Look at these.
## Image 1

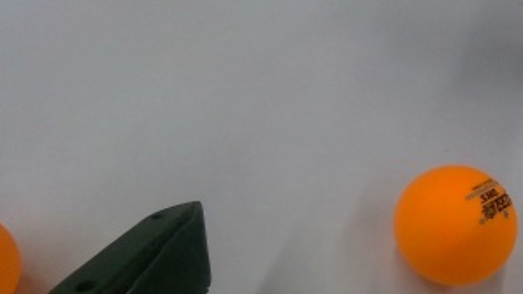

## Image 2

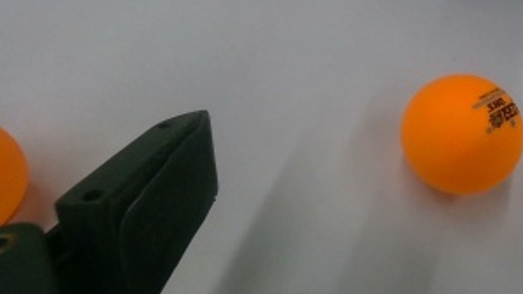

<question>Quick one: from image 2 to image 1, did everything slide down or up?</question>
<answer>down</answer>
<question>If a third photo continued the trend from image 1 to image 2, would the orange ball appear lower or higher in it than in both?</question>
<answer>higher</answer>
